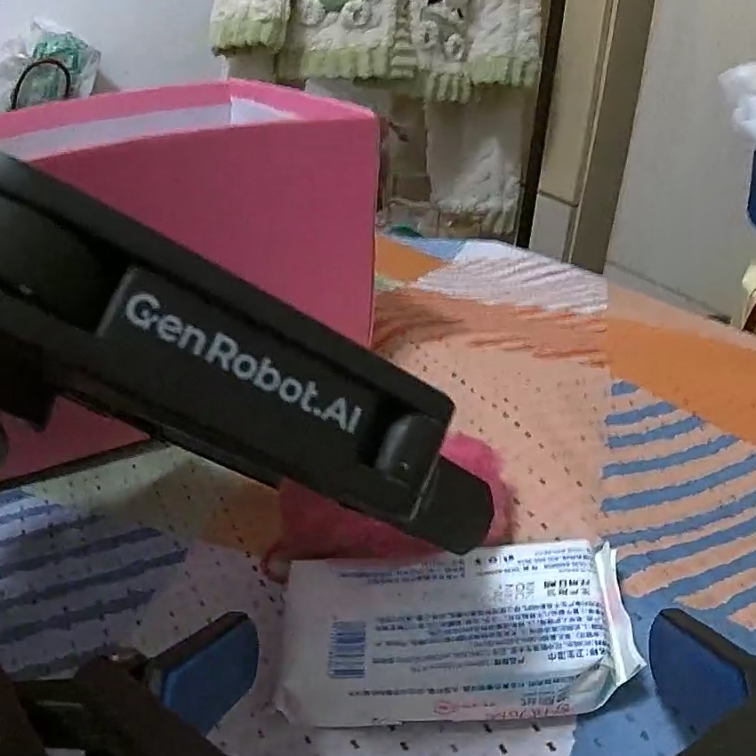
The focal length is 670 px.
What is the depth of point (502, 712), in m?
0.15
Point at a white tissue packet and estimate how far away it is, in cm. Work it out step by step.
Location: (457, 628)
Endpoints: (281, 652), (631, 624)
Span in pixels = √((631 - 281)² + (652 - 624)²) = 351 px
Actual span ≈ 8.2 cm
Distance from the camera = focal length × actual span / span in pixels = 670 × 8.2 / 351 = 15.7 cm
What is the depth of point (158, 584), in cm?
18.1
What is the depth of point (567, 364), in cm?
26.2
